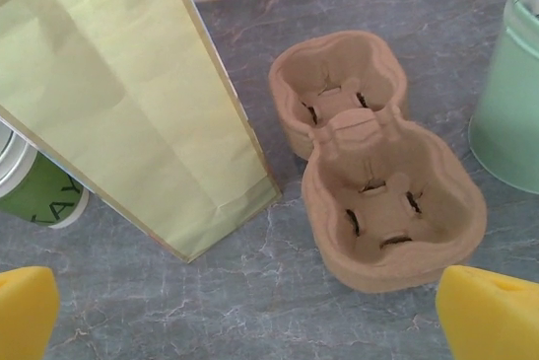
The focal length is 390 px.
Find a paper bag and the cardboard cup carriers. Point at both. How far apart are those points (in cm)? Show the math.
Paper bag: at (112, 93), depth ~ 20.3 cm
Cardboard cup carriers: at (379, 201), depth ~ 29.0 cm
Gap across the image ~ 18.6 cm
Depth gap = 29.0 - 20.3 = 8.7 cm
Straight-line distance = sqrt(gap across the image**2 + depth gap**2) = sqrt(18.6**2 + 8.7**2) = 20.5 cm
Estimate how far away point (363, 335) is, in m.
0.283
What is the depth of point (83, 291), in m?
0.371
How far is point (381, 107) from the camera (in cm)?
32.2
